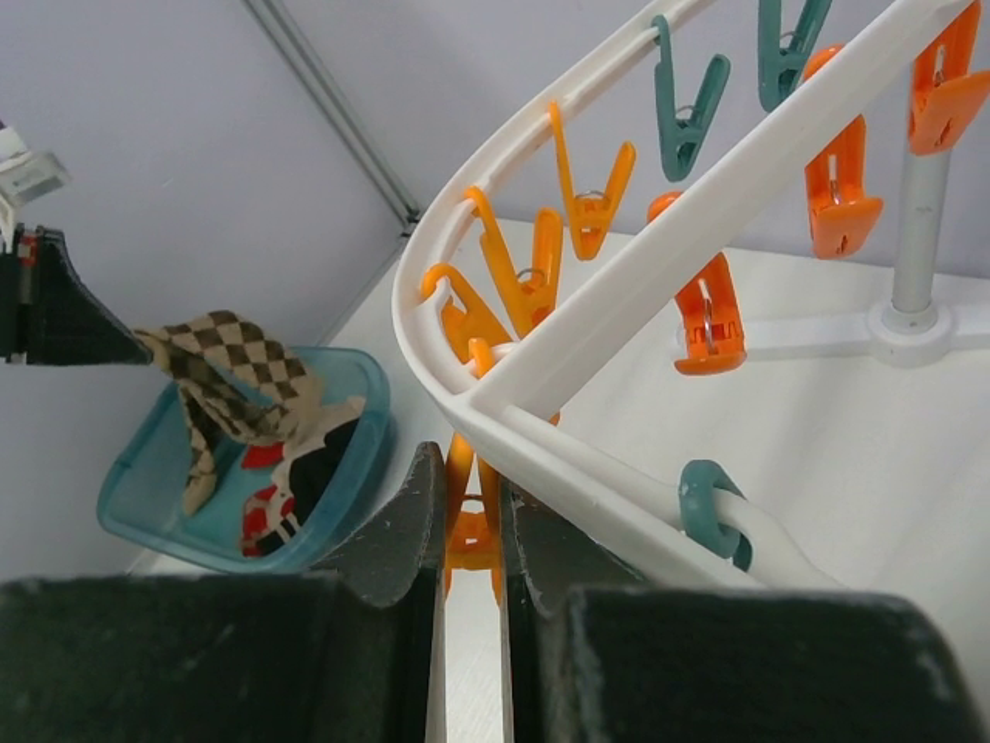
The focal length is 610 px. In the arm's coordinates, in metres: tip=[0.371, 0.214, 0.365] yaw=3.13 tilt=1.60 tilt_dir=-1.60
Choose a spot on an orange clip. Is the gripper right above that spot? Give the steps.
Orange clip: at (593, 209)
Spot straight below the gripper: (479, 458)
Offset right in the image ≈ 0.034 m
Offset up in the image ≈ 0.134 m
Image right, in the arm's axes = (cos(yaw), sin(yaw)) = (cos(3.13), sin(3.13)) = (-1.000, 0.012)
Image up, in the arm's axes = (-sin(yaw), cos(yaw)) = (-0.012, -1.000)
Move = offset right × image right + offset up × image up = 0.034 × (-1.000, 0.012) + 0.134 × (-0.012, -1.000) = (-0.036, -0.134) m
New position = tip + move = (0.371, 0.214) + (-0.036, -0.134) = (0.335, 0.080) m
Distance to move = √((-0.036)² + (-0.134)²) = 0.139 m
Lined up (within 0.02 m)? 0.139 ≥ 0.02, so no
